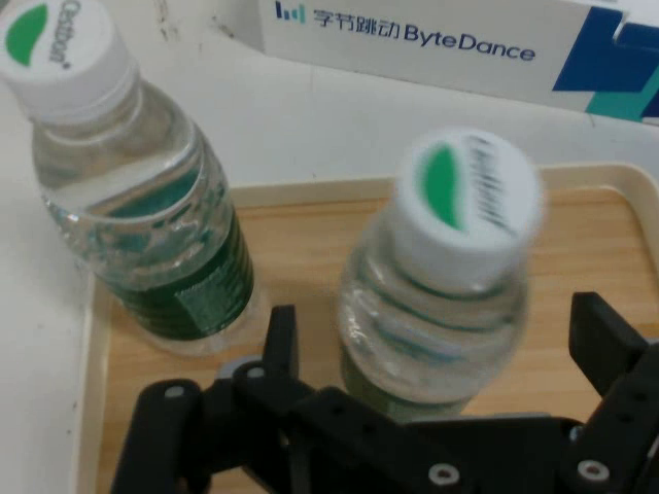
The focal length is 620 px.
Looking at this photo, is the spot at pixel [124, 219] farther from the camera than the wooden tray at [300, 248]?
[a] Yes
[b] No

b

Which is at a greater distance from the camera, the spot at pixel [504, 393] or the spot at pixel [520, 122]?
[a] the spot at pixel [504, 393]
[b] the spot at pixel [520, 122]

b

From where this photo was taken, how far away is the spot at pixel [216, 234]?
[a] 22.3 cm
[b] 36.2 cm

a

